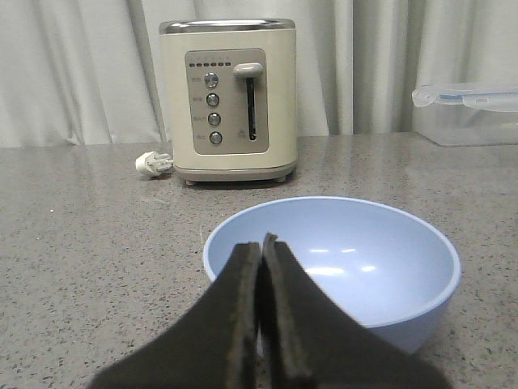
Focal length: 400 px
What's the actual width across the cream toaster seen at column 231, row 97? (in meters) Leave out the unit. 0.14
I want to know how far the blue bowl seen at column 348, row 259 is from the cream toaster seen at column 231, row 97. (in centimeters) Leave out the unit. 22
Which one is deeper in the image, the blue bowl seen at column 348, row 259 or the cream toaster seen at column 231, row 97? cream toaster
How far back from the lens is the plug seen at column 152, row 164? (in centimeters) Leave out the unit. 50
